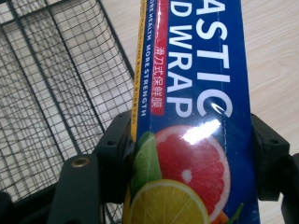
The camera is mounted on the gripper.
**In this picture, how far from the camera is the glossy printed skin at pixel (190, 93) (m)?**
It's about 0.084 metres away.

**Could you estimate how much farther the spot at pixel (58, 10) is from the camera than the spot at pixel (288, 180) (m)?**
Roughly 0.265 metres farther from the camera.

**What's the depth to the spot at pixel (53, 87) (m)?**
Somewhere near 0.327 metres.

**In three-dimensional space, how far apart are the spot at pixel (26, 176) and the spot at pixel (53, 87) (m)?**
About 0.143 metres.

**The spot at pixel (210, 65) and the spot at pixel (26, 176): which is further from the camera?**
The more distant is the spot at pixel (26, 176).

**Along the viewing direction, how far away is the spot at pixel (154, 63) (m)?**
About 0.088 metres.

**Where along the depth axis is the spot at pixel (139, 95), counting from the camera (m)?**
It's about 0.087 metres away.

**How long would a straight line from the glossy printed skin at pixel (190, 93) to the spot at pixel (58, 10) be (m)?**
Straight line: 0.332 metres.

